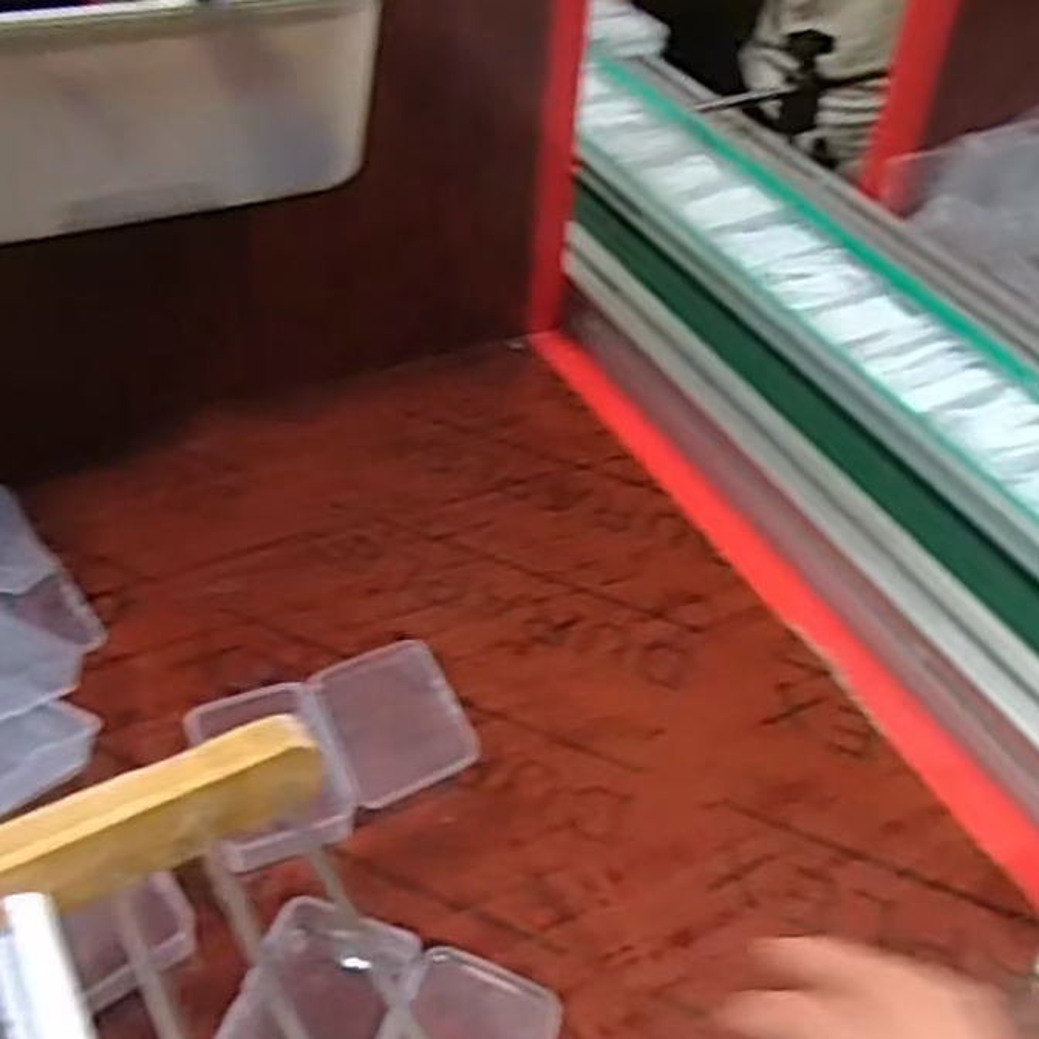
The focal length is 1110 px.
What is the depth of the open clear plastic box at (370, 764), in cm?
55.4
